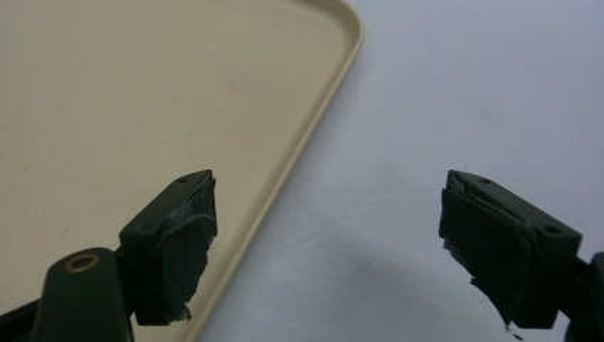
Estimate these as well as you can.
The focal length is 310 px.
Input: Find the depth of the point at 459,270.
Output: Around 14.2 cm.
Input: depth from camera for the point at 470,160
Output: Roughly 16.7 cm.
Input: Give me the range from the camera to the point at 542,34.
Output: Around 21.5 cm.
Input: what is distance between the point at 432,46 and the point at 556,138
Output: About 9.1 cm.
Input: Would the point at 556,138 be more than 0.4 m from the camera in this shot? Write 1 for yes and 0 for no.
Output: 0
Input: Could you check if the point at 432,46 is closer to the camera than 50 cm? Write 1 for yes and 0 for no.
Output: 1
